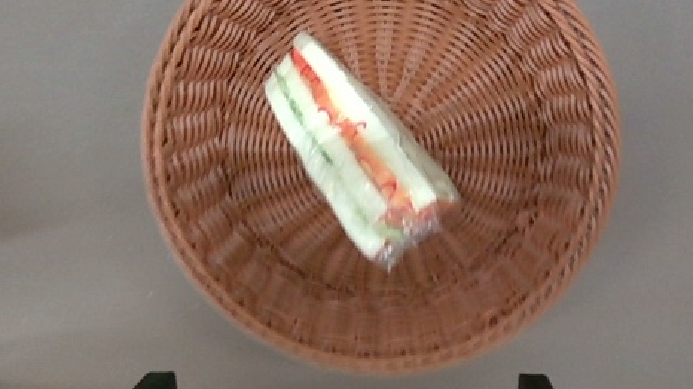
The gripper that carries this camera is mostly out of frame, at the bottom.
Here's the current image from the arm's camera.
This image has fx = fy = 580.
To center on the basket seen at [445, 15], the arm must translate right.
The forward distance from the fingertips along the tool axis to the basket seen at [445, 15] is 23 centimeters.
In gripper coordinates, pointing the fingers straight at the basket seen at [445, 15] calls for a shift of 5 centimeters right and 13 centimeters up.
